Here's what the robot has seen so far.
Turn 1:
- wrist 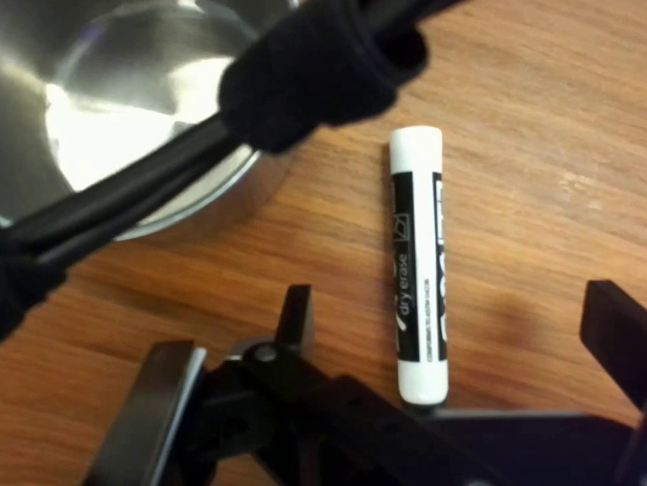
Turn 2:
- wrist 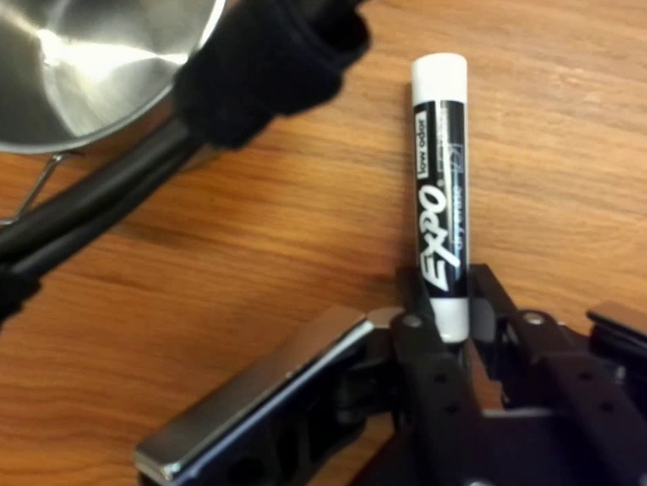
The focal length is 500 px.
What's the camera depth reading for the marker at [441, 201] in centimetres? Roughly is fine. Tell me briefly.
The marker at [441, 201] sits about 16 cm away.

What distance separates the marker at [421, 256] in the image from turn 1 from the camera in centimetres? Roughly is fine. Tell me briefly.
It's roughly 17 cm from the lens.

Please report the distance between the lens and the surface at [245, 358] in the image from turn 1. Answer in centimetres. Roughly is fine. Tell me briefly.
Estimated at 11 cm.

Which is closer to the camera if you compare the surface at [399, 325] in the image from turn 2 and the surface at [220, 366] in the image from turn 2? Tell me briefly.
That's the surface at [399, 325] in the image from turn 2.

